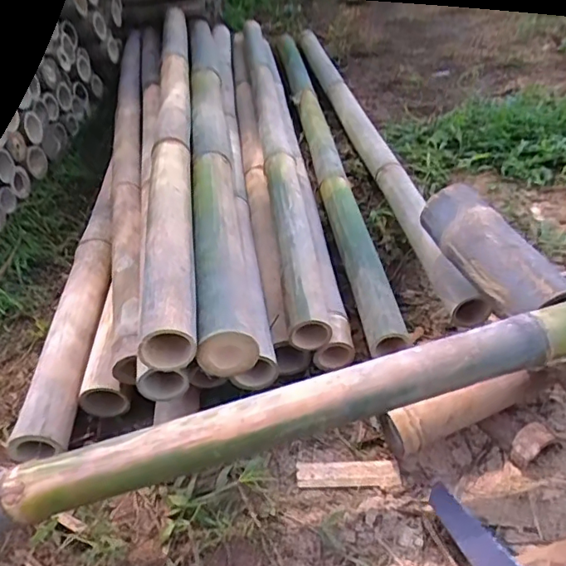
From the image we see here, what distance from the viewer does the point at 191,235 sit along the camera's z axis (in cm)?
79.9

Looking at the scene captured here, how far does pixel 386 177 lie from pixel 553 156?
18.17 inches

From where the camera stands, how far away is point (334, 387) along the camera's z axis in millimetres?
582

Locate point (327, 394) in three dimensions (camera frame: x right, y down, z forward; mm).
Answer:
(48, 119, 578)

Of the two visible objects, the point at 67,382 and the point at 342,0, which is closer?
the point at 67,382

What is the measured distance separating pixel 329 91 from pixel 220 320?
1.123 m

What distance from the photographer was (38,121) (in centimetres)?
134.6

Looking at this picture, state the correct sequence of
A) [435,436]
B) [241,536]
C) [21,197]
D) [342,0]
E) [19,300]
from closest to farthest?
[241,536] → [435,436] → [19,300] → [21,197] → [342,0]

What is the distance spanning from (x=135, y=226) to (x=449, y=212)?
1.775 ft

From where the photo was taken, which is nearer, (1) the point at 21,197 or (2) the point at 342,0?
(1) the point at 21,197

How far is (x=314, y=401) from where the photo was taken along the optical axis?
57.7 cm

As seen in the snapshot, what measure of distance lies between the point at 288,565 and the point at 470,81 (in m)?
1.394

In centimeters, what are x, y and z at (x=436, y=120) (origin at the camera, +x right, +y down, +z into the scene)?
(40.3, -42.4, 141.3)

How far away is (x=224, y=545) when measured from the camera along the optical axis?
65.7 centimetres

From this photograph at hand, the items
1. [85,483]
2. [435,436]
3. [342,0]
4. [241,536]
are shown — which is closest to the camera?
[85,483]

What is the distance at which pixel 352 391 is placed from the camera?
0.580 meters

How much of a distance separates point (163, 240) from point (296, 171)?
1.605 feet

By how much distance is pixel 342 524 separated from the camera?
66.9 centimetres

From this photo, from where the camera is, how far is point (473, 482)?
71.3 centimetres

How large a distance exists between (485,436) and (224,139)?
0.787 meters

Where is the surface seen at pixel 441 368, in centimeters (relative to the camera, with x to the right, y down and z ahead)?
(17.5, 9.4, 59.4)

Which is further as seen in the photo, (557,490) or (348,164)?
(348,164)

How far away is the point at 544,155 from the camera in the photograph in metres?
1.327
